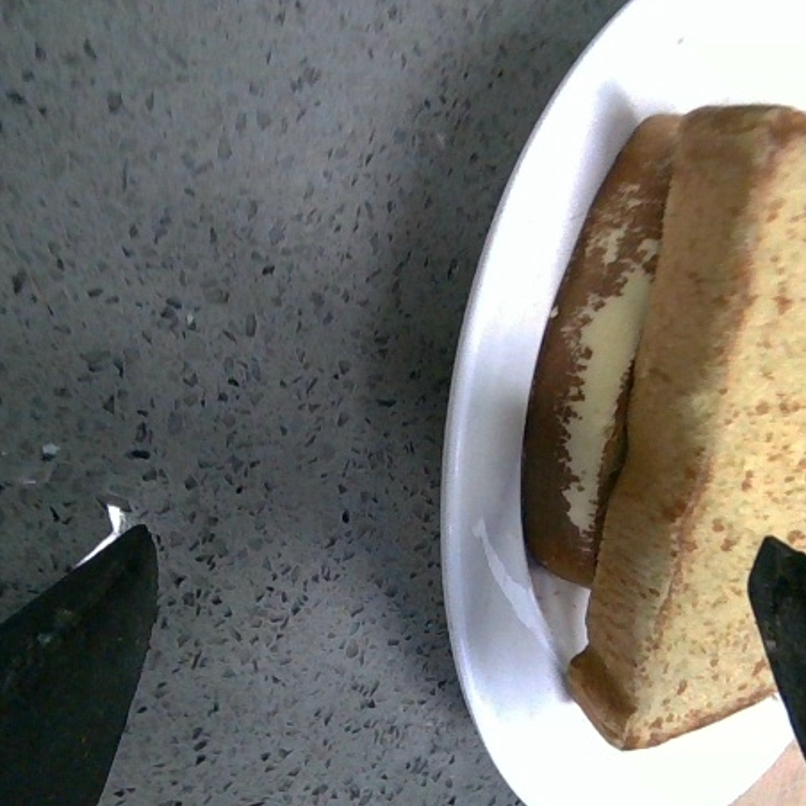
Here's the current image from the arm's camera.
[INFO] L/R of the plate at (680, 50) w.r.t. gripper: right
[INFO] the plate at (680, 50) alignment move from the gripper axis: 4 centimetres to the right, 6 centimetres up
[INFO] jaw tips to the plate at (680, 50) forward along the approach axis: 7 centimetres
